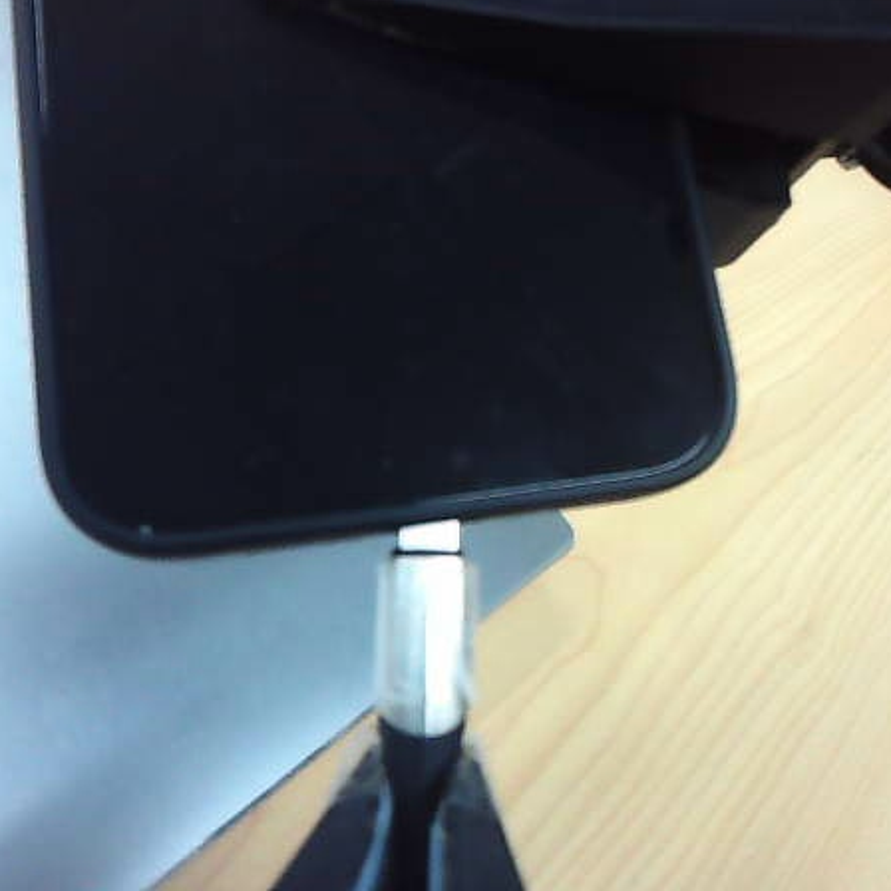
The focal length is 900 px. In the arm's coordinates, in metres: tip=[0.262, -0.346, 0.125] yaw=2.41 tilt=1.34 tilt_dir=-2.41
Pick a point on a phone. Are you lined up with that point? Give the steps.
Phone: at (362, 283)
Going straight down, the gripper lands at: (417, 777)
Offset right in the picture ~ -0.022 m
Offset up in the picture ~ 0.042 m
Picture right, in the arm's axes = (cos(yaw), sin(yaw)) = (cos(2.41), sin(2.41)) = (-0.744, 0.668)
Picture up, in the arm's axes = (-sin(yaw), cos(yaw)) = (-0.668, -0.744)
Move = offset right * picture right + offset up * picture up = -0.022 * (-0.744, 0.668) + 0.042 * (-0.668, -0.744) = (-0.012, -0.046) m
Target = tip + move = (0.262, -0.346) + (-0.012, -0.046) = (0.250, -0.392) m
Length of the move = sqrt((-0.012)**2 + (-0.046)**2) = 0.048 m
Lined up (within 0.02 m)? 0.048 >= 0.02, so no
